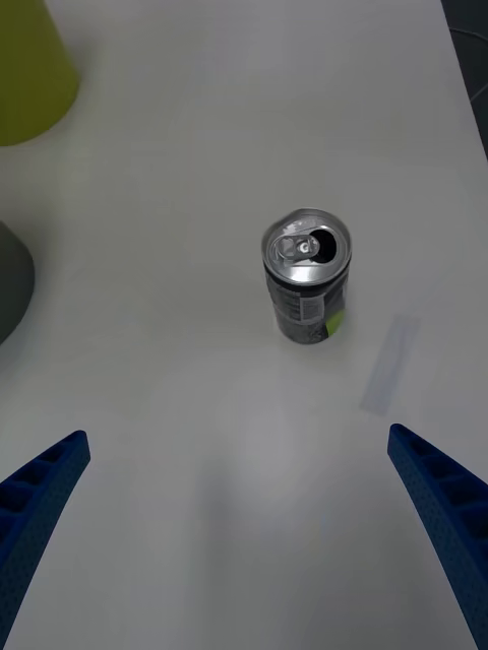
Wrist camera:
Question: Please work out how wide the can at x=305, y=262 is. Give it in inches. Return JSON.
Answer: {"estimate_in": 1.9}

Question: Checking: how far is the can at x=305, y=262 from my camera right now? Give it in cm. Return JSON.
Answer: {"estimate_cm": 22.9}

